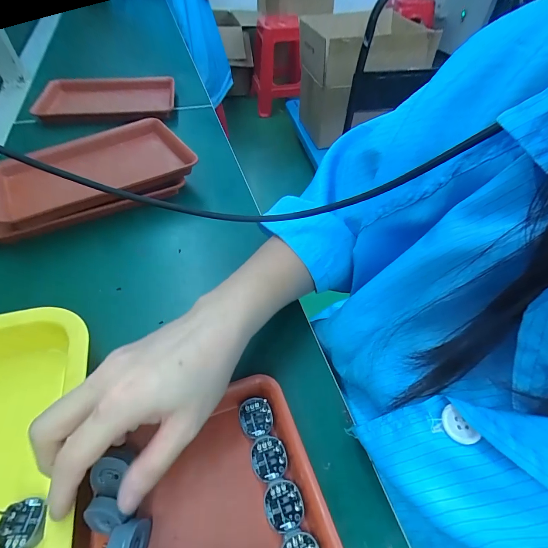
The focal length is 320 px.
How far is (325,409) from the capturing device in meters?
0.267

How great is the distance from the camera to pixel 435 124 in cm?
21.5

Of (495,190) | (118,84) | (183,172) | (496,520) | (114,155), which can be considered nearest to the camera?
(496,520)

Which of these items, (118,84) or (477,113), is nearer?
(477,113)

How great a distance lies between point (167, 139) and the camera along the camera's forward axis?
19.33 inches

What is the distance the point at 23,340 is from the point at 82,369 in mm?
57

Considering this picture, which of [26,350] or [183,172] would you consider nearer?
[26,350]

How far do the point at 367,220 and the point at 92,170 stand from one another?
1.372 feet

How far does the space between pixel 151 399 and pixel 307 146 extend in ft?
7.711

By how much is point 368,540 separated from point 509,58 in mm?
309

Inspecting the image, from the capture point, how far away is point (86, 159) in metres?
0.467

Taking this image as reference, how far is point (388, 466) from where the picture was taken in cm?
19.3

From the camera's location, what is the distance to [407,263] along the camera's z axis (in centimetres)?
21.6

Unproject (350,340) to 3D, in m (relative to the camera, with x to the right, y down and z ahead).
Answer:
(0.063, 0.055, 0.264)

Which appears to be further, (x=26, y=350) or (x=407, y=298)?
(x=26, y=350)

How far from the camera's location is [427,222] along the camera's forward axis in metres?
0.233

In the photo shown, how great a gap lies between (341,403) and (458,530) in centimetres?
12.2

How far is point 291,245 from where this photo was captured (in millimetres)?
276

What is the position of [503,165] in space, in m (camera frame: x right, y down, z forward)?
(0.136, -0.064, 0.191)

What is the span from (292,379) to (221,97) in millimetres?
2238

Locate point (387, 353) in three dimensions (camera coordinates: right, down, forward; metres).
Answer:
(0.079, 0.055, 0.224)

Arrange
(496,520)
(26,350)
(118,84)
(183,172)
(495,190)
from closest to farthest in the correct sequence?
1. (496,520)
2. (495,190)
3. (26,350)
4. (183,172)
5. (118,84)

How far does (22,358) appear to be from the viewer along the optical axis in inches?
10.13
